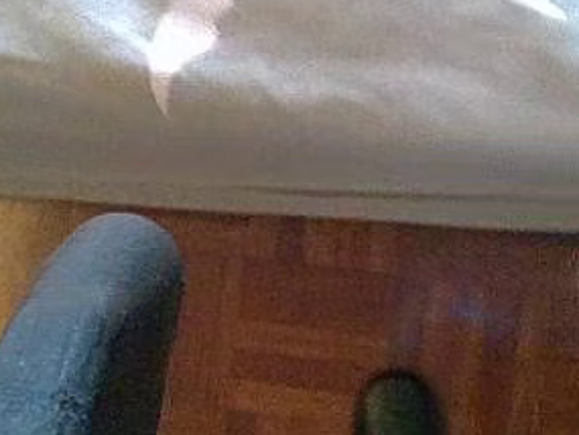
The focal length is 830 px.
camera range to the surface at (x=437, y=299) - 657 millimeters
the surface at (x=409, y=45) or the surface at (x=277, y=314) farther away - the surface at (x=277, y=314)
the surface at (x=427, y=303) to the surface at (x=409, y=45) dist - 432 millimeters
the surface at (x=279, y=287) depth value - 675 millimeters
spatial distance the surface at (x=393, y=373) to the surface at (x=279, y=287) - 117 millimeters
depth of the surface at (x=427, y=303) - 658 millimeters
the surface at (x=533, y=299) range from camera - 646 millimeters
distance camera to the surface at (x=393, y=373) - 662 millimeters
